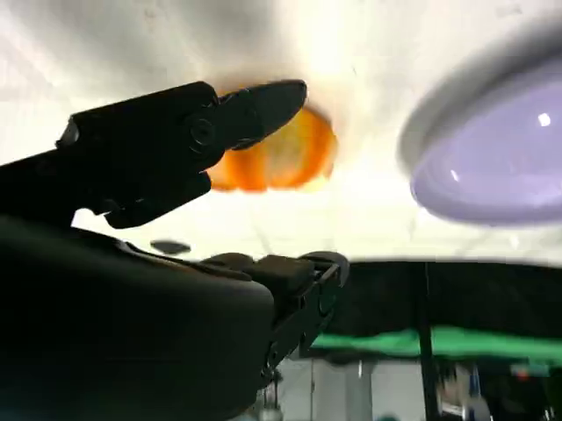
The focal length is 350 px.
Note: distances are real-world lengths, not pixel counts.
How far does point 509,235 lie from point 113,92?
42.6 centimetres

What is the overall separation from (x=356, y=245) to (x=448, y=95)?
0.289 m

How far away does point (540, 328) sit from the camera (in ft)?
2.450

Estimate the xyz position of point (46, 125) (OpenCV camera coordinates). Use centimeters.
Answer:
(-16.7, -6.2, 24.1)

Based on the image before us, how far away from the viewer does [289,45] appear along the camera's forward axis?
167mm

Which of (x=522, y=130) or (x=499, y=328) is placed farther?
(x=499, y=328)

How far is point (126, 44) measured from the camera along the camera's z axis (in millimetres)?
171

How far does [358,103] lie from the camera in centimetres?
20.3

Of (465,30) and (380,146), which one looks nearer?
(465,30)

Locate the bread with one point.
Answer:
(279, 157)

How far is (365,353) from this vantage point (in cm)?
96.8

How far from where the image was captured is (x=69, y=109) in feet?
0.724

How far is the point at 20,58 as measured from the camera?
0.185 metres

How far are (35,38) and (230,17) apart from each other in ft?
0.335

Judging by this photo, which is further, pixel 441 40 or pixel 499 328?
pixel 499 328

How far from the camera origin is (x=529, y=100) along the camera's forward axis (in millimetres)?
190

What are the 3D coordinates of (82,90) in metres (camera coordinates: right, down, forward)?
(-0.119, -0.074, 0.205)

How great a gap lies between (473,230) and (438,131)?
0.229 m
